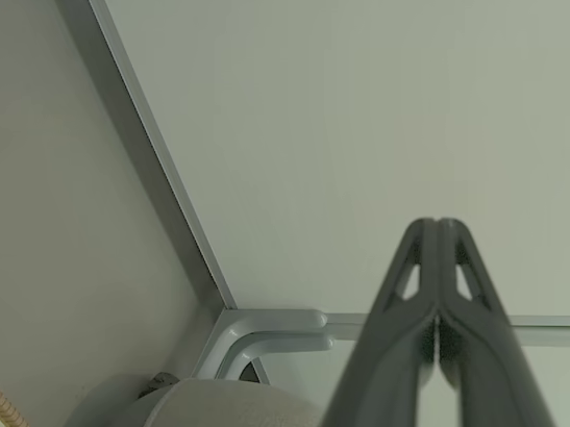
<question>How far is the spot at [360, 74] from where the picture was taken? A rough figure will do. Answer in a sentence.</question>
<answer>In camera coordinates, the spot at [360, 74] has a depth of 59 centimeters.</answer>
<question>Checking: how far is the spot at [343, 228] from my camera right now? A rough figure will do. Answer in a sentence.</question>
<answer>The image puts the spot at [343, 228] at a depth of 74 centimeters.</answer>
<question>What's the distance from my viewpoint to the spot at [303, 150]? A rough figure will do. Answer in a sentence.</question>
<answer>The distance between the lens and the spot at [303, 150] is 68 centimeters.</answer>
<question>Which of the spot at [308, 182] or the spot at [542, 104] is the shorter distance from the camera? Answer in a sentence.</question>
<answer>Of the spot at [308, 182] and the spot at [542, 104], nearest the camera position is the spot at [542, 104].</answer>
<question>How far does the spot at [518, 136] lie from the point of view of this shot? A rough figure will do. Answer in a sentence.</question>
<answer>Along the camera's viewing axis, the spot at [518, 136] is 57 centimeters out.</answer>
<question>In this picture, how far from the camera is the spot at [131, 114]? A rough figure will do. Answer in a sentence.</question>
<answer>Relative to the camera, the spot at [131, 114] sits at a depth of 81 centimeters.</answer>
